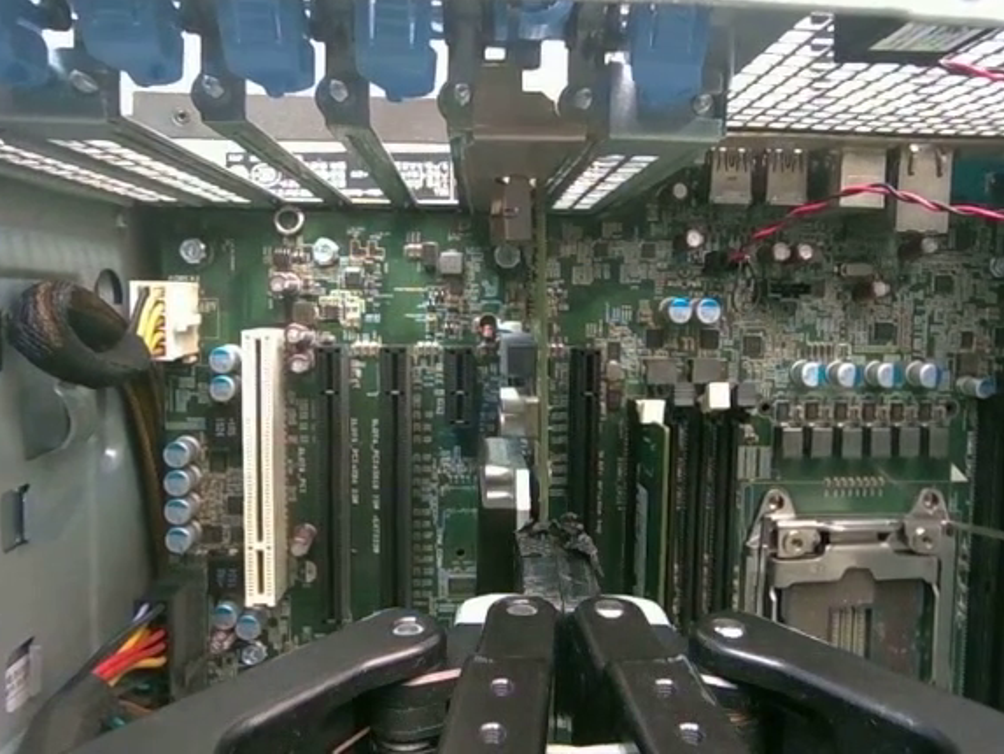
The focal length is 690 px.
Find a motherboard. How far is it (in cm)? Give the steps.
Pixel: (749, 412)
Endpoints: (168, 418), (975, 429)
Span in the image = sqrt((975 - 168)**2 + (429 - 418)**2) = 807 px
Actual span ~ 27.3 cm
Distance from the camera = focal length * actual span / span in the image = 690 * 27.3 / 807 = 23.3 cm
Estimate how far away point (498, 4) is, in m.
0.11
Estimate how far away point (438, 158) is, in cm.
22.5
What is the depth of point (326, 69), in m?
0.11
